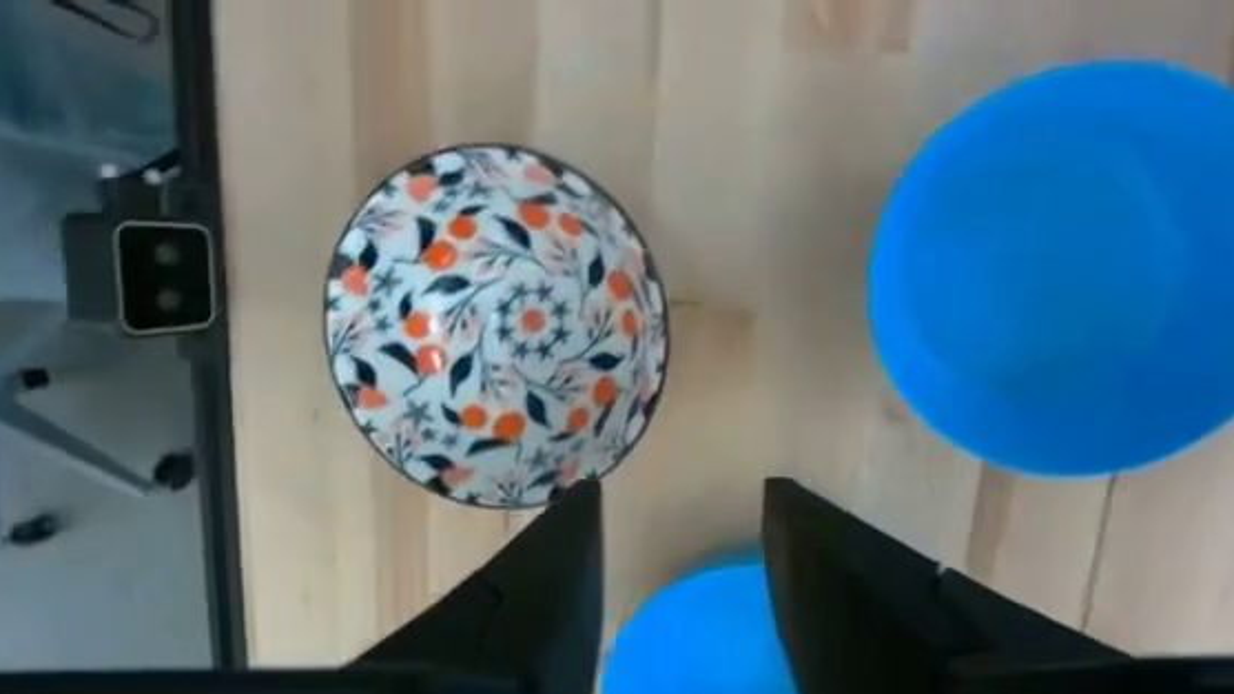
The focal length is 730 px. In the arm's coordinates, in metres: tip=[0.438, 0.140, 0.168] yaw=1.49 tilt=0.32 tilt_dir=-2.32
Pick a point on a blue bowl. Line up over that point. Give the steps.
Blue bowl: pixel (1097, 264)
Where the gripper would land: (774, 374)
Offset right in the image ≈ 0.108 m
Offset up in the image ≈ 0.042 m
Image right, in the arm's axes = (cos(yaw), sin(yaw)) = (cos(1.49), sin(1.49)) = (0.081, 0.997)
Image up, in the arm's axes = (-sin(yaw), cos(yaw)) = (-0.997, 0.081)
Move = offset right × image right + offset up × image up = 0.108 × (0.081, 0.997) + 0.042 × (-0.997, 0.081) = (-0.033, 0.111) m
Goal = tip + move = (0.438, 0.140) + (-0.033, 0.111) = (0.405, 0.251) m
Distance to move = √((-0.033)² + 0.111²) = 0.116 m
Lined up to begin with (within 0.02 m)? 0.116 ≥ 0.02, so no
